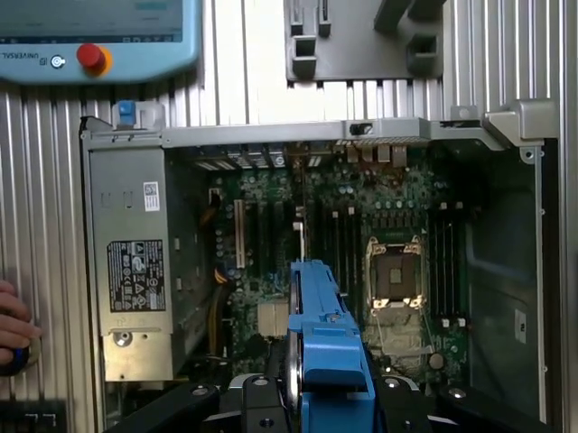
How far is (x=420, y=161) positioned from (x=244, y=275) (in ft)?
0.886

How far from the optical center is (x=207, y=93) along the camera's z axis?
1.540 feet

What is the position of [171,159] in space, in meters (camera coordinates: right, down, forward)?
(-0.108, -0.056, 0.326)

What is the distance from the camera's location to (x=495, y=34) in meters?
0.465

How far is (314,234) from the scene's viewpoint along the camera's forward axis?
1.495ft

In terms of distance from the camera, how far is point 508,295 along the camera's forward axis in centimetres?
36.6

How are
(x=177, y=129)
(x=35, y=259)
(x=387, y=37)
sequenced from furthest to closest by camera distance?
(x=35, y=259) → (x=387, y=37) → (x=177, y=129)

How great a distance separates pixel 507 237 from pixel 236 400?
354 millimetres

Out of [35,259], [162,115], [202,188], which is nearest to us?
[162,115]

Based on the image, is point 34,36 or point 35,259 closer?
point 34,36

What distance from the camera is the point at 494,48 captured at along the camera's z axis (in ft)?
1.528

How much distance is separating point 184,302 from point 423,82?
404 millimetres

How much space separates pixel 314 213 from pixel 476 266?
20.9 cm

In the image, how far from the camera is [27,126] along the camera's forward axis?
0.479 m

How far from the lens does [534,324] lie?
32.2cm

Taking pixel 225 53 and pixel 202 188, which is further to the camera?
pixel 225 53

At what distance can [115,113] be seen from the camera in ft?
1.080

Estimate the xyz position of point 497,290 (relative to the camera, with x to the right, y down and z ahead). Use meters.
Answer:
(0.231, 0.078, 0.390)

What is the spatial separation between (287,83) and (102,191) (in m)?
0.278

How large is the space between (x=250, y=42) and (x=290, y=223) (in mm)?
245

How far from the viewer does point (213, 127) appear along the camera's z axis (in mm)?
304

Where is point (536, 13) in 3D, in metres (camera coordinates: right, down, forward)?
(0.328, -0.273, 0.464)

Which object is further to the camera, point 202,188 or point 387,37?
point 387,37
